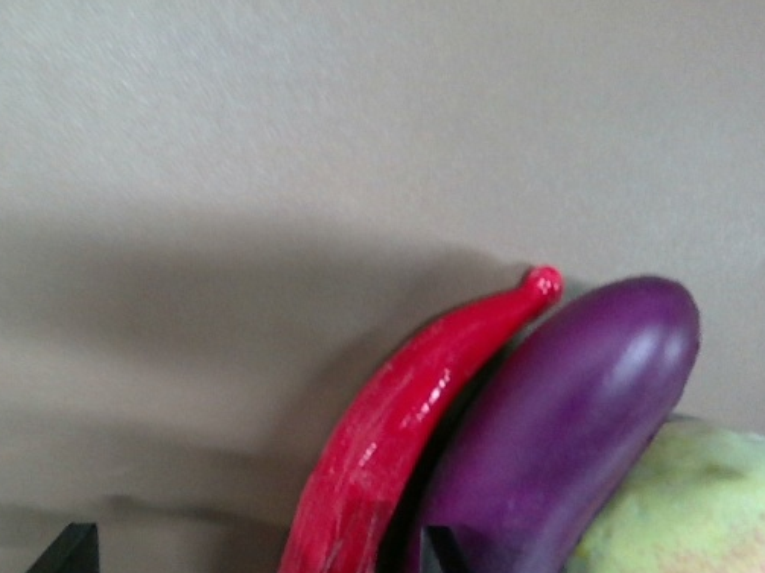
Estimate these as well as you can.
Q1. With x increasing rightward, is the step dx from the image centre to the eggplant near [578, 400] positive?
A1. Yes

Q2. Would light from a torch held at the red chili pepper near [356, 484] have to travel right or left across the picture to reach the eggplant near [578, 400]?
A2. Right

